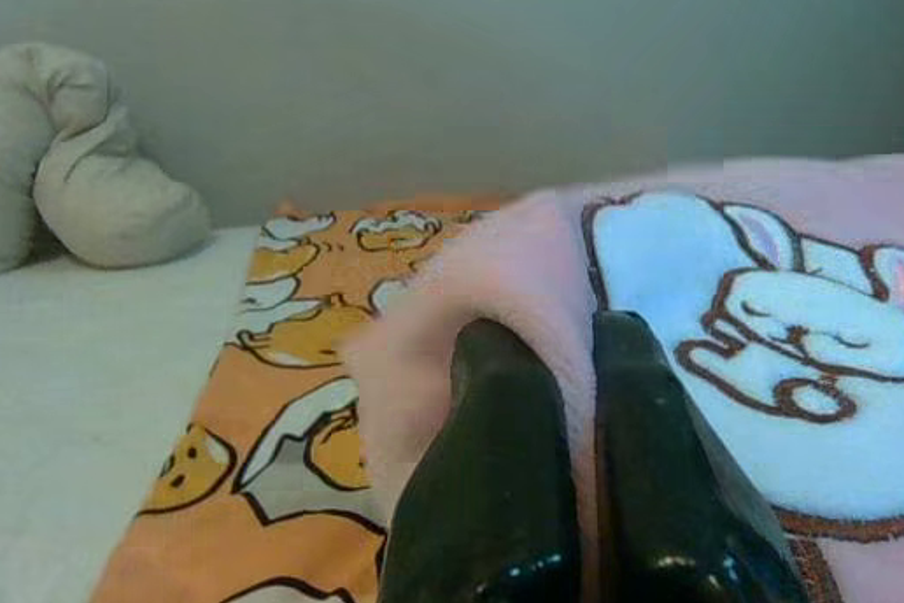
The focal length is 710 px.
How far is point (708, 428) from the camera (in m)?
0.070
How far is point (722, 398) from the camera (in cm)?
10.9
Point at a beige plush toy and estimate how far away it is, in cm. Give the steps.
Pixel: (37, 135)
Endpoints: (48, 46), (73, 253)
Span in the image = √((73 - 48)² + (253 - 46)²) = 209 px
Physical span ≈ 27.4 cm
Depth = focal length · physical span / span in the image = 710 · 27.4 / 209 = 93.1 cm
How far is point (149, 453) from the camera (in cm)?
55.3
